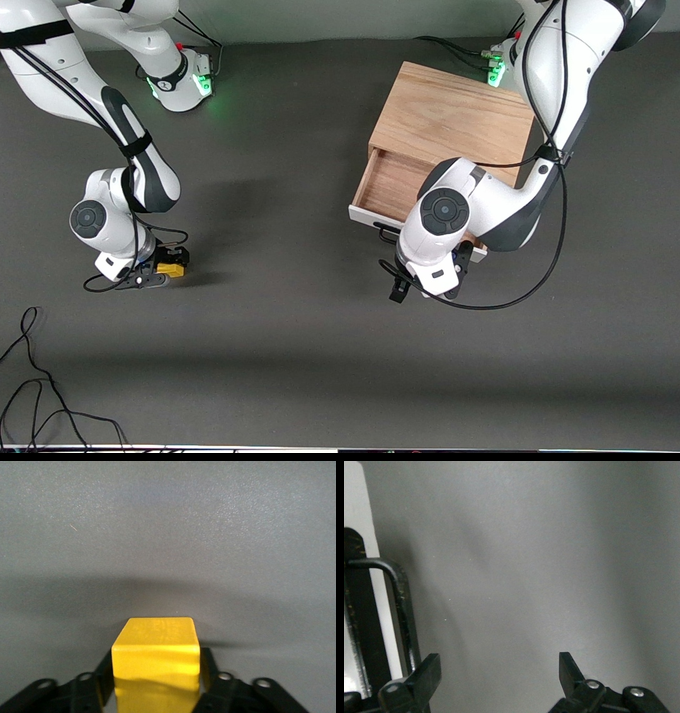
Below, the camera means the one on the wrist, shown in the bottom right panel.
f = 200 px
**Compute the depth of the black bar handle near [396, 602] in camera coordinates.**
About 14.7 centimeters.

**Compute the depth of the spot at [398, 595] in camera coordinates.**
About 14.6 centimeters.

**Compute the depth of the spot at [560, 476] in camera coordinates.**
About 27.5 centimeters.

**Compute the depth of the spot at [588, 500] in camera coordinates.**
About 28.4 centimeters.

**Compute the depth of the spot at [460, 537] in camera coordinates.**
About 28.5 centimeters.

